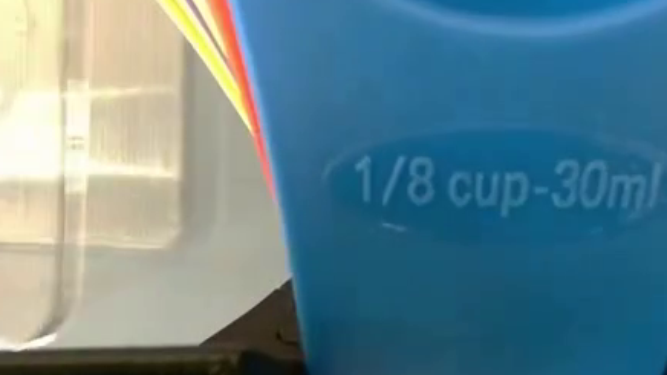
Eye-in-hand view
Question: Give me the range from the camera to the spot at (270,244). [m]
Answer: 0.249 meters

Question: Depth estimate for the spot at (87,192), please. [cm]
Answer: 26.1 centimeters

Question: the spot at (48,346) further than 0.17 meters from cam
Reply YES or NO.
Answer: YES

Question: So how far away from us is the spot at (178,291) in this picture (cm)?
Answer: 26.0 centimeters

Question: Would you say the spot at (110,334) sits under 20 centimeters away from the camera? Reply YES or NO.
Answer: NO

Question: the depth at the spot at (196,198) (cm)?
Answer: 25.2 centimeters

